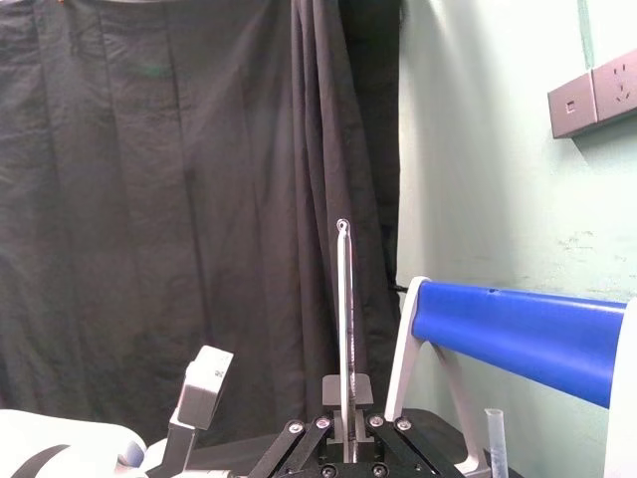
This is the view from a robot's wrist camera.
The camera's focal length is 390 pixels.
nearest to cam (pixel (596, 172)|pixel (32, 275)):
Pixel (596, 172).
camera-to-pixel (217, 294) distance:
1.16 meters.
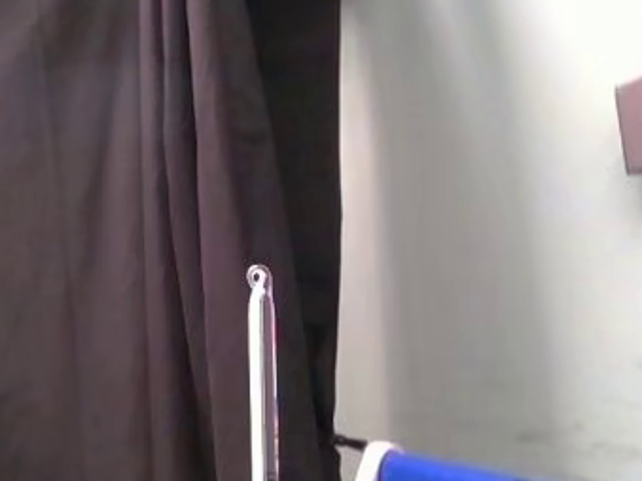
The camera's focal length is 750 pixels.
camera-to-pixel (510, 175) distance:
0.98 meters.
